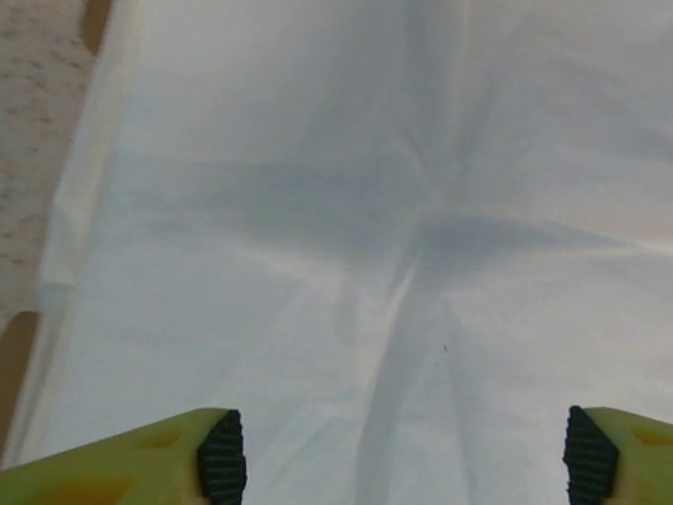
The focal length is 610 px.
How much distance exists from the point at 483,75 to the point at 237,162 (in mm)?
79

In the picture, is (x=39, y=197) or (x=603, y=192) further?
(x=39, y=197)

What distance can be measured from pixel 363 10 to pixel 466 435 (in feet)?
0.414

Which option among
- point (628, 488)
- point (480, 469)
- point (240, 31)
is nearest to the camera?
point (628, 488)

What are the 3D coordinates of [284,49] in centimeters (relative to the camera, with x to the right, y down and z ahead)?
(-1.6, -6.2, 18.5)

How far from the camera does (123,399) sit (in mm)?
173

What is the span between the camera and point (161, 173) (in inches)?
7.32

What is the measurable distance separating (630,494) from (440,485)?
0.094m

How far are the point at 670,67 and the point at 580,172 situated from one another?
0.046m

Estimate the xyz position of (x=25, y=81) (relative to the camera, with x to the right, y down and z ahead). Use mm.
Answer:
(-122, -67, 247)

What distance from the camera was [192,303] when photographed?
17.8cm

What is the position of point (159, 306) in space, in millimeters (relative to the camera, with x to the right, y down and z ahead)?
(-49, 15, 179)

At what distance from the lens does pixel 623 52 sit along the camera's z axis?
0.176m

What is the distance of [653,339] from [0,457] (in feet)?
0.584

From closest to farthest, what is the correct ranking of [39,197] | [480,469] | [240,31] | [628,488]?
[628,488], [480,469], [240,31], [39,197]

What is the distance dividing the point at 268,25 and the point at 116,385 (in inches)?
4.46

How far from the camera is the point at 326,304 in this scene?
0.569 feet

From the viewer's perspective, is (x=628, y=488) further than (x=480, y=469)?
No

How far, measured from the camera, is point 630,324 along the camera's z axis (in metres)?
0.163

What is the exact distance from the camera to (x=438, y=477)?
0.518 ft

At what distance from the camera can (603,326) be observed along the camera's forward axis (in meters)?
0.164

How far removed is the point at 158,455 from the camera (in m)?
0.079

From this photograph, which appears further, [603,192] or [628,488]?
[603,192]
